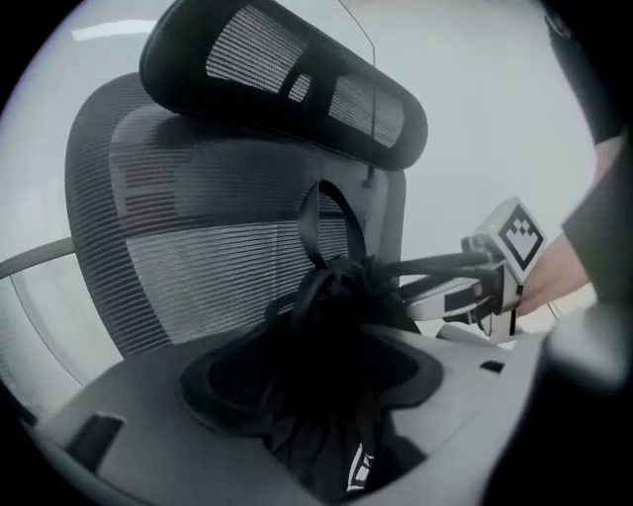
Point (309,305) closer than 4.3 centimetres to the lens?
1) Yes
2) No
2
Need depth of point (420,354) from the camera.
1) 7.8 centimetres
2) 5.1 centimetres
2
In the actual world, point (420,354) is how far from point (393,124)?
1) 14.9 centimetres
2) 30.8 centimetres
2
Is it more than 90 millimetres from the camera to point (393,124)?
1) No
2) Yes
2
